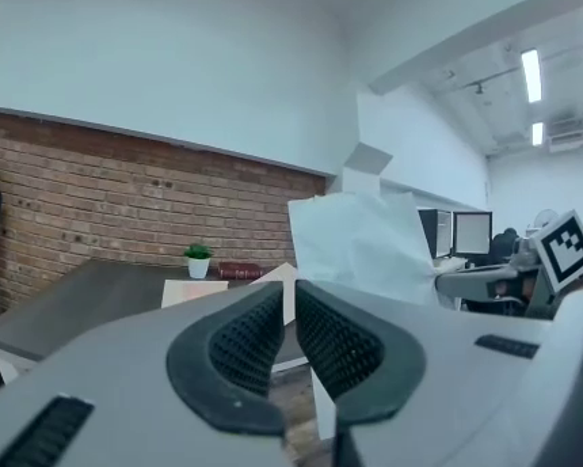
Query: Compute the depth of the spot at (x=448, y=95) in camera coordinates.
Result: 2173 millimeters
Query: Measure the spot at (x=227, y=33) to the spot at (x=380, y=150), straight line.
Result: 1336 millimeters
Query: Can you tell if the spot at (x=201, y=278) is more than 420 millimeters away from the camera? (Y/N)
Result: Y
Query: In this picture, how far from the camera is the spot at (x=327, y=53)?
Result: 1275 millimeters
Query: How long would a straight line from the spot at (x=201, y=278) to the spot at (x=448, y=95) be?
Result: 3790 millimeters
